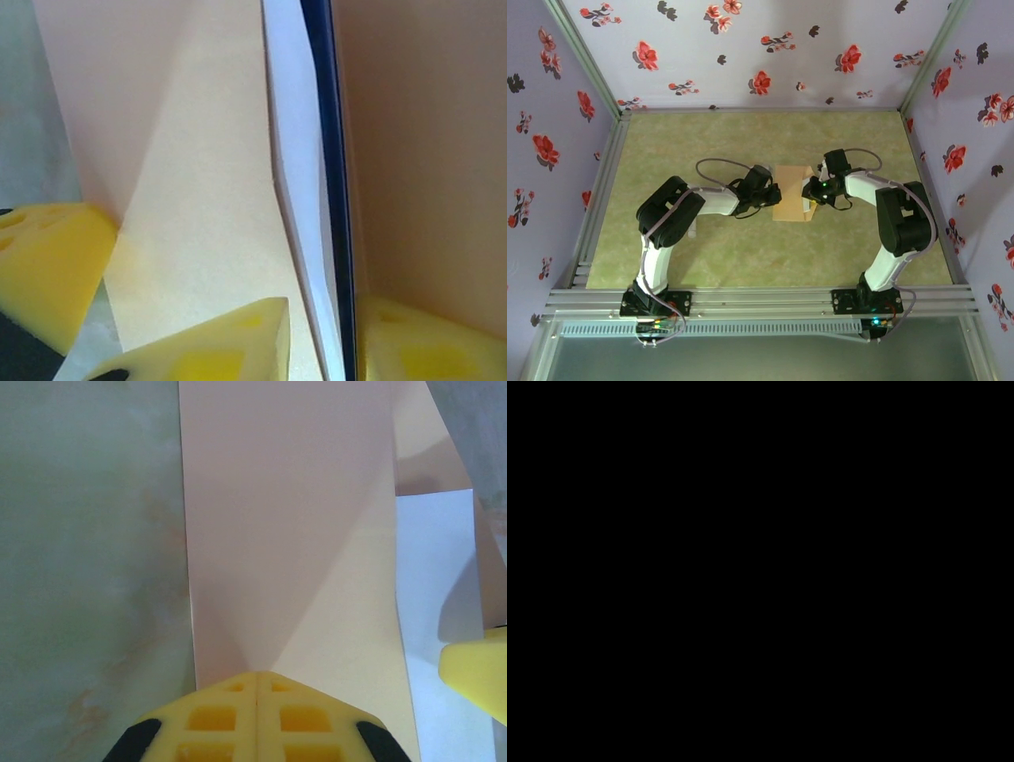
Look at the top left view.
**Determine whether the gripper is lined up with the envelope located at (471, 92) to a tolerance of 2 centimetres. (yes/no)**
no

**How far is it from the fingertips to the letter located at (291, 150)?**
3.5 centimetres

